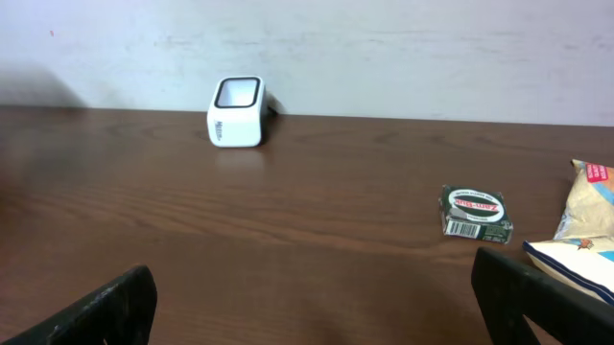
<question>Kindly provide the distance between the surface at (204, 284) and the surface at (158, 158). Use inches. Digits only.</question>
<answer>11</answer>
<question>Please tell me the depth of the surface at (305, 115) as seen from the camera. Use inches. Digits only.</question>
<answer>25</answer>
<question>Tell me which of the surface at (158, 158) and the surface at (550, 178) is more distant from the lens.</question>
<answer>surface at (158, 158)</answer>
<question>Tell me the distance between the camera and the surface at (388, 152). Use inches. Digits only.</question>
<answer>19</answer>
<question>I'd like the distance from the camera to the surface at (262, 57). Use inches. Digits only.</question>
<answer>22</answer>
